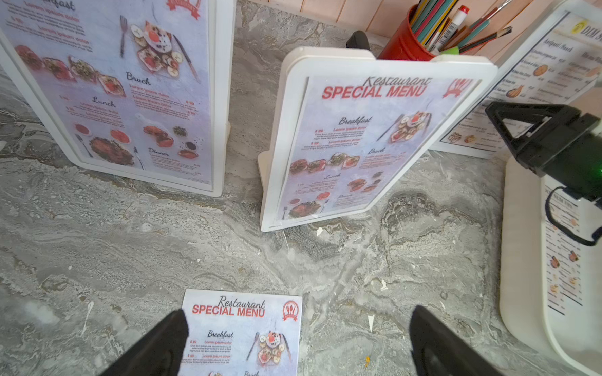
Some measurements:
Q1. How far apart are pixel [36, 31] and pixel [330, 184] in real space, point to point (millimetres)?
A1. The distance separating pixel [36, 31] and pixel [330, 184] is roughly 242 millimetres.

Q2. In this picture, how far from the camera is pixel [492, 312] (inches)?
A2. The range from the camera to pixel [492, 312] is 14.3 inches.

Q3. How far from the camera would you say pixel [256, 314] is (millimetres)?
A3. In this image, the depth of pixel [256, 314] is roughly 268 millimetres.

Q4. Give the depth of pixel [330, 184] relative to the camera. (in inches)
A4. From the viewpoint of this photo, pixel [330, 184] is 9.4 inches away.

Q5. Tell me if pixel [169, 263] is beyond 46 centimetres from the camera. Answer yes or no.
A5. no

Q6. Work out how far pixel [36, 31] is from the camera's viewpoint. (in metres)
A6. The depth of pixel [36, 31] is 0.146 metres.

